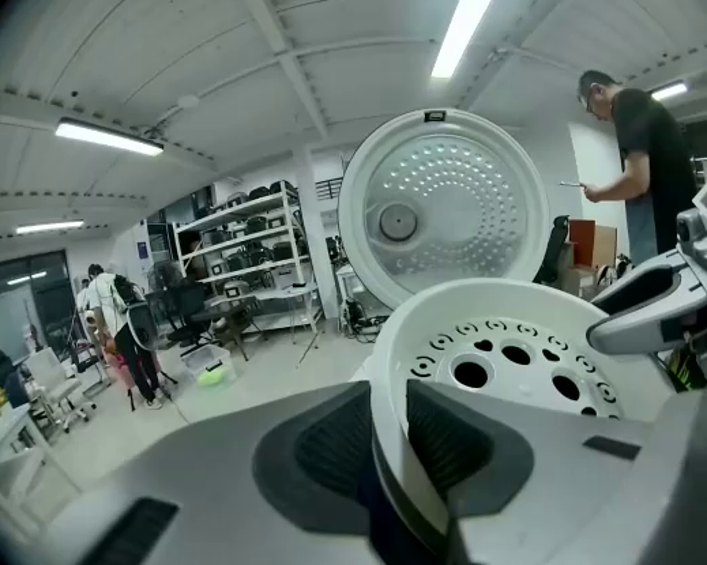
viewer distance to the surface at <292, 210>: 278.1 cm
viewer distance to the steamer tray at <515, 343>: 13.2 cm
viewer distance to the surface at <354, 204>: 22.8 cm
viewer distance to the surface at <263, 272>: 308.6 cm
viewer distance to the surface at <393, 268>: 24.4 cm
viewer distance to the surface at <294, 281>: 261.8 cm
